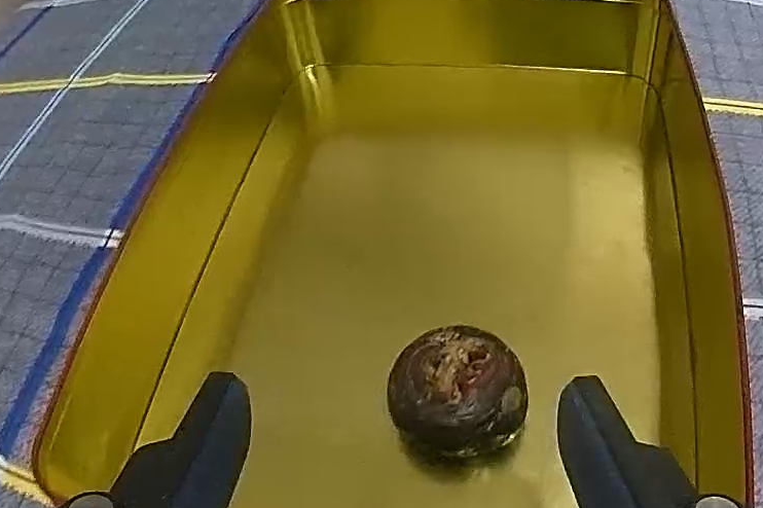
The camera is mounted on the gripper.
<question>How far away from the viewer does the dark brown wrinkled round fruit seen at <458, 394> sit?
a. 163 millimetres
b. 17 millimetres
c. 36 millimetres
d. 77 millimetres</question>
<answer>a</answer>
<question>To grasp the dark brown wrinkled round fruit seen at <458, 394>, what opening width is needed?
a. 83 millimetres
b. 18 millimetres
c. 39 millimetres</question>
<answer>c</answer>
